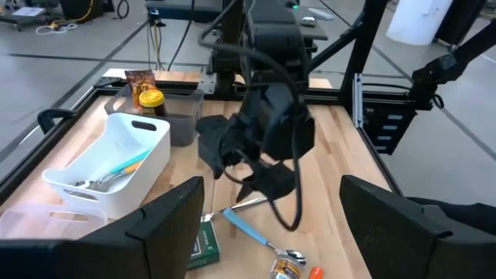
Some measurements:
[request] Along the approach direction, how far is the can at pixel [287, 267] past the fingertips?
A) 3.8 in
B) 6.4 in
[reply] B
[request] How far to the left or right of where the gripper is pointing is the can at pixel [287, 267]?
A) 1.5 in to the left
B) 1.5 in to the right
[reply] B
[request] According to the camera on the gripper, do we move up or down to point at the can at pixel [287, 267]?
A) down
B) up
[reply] A
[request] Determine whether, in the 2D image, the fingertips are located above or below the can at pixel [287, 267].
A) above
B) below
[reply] A
